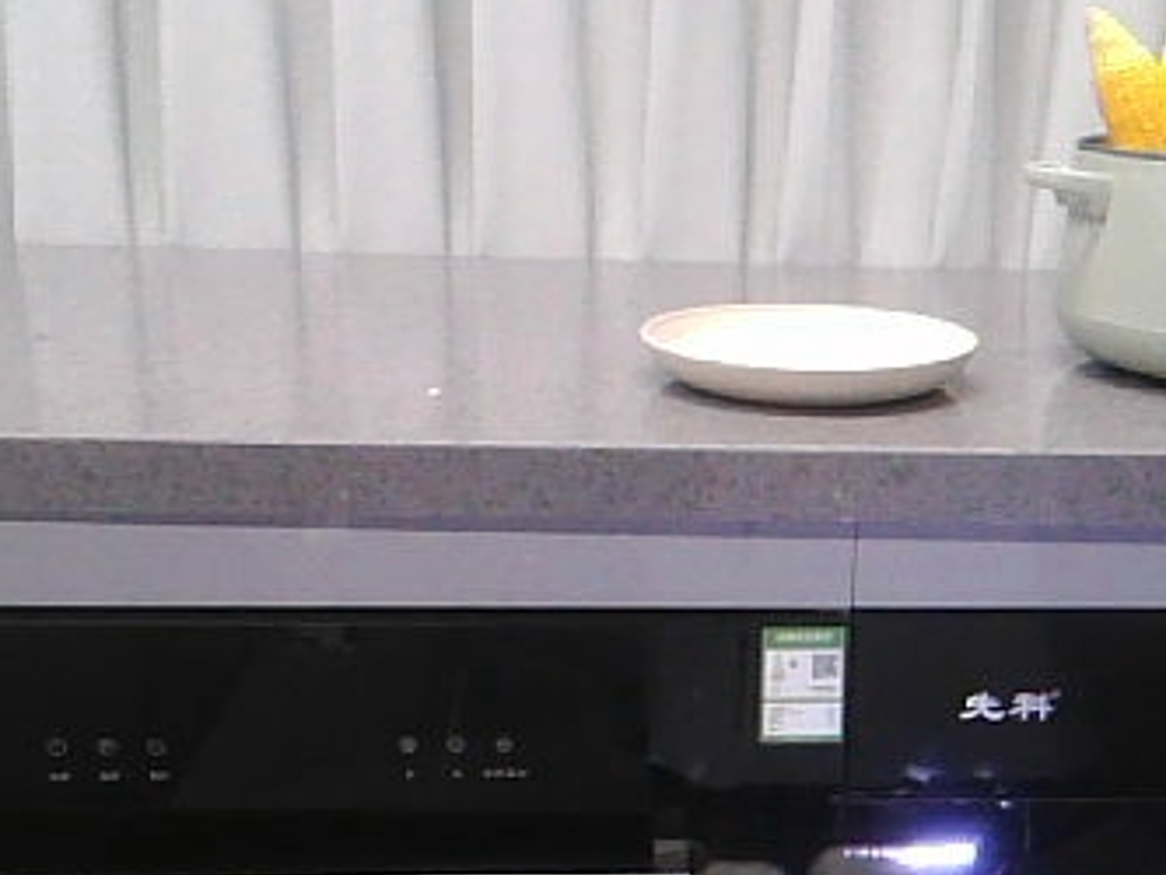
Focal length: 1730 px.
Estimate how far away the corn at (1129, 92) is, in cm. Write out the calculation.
Physical span ≈ 8.6 cm
Edges: (1090, 12), (1157, 147)
Apparent span = √((1157 - 1090)² + (147 - 12)²) = 151 px
Depth = focal length · physical span / apparent span = 1730 · 8.6 / 151 = 98.5 cm
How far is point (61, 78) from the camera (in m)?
1.38
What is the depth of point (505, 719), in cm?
89.1
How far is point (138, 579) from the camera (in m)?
0.85
